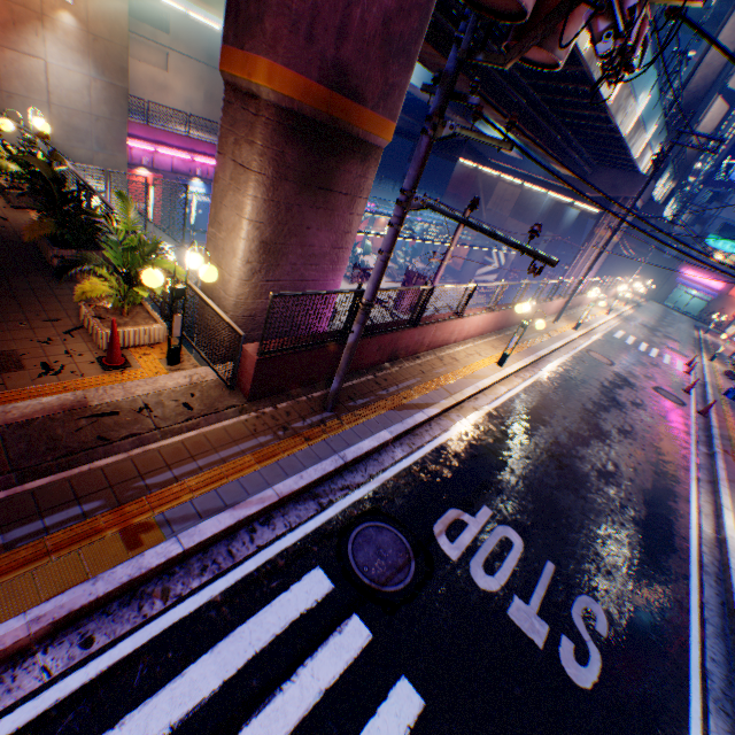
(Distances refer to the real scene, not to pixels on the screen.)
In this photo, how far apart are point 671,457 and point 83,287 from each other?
15.8 metres

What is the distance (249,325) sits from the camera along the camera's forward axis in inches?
312

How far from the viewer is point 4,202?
384 inches

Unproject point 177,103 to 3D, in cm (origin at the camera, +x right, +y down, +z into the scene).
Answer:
(-2040, -2828, 3944)

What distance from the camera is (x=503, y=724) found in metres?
4.16

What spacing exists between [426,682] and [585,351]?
58.4ft

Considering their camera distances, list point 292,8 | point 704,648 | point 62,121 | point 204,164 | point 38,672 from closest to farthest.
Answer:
point 38,672, point 292,8, point 704,648, point 62,121, point 204,164

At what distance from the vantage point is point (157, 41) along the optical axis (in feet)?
117

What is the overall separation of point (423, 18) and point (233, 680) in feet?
33.2

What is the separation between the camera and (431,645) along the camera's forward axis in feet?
15.1

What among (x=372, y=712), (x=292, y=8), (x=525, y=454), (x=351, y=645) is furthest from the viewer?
(x=525, y=454)

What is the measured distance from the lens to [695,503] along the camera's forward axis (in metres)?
9.63

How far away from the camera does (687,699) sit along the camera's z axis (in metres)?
5.12

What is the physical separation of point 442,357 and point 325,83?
297 inches

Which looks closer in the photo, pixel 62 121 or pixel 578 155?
pixel 62 121

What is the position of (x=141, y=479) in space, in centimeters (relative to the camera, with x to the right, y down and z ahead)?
(-301, 149, 489)

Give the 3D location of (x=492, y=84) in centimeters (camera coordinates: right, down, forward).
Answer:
(516, -1172, 1522)

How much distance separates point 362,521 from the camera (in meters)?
5.75

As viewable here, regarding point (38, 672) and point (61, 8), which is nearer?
point (38, 672)

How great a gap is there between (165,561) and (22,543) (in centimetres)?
142

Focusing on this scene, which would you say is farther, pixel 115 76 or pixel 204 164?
pixel 204 164

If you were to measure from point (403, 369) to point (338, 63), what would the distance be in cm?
652

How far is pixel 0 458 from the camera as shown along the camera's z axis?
14.4 ft
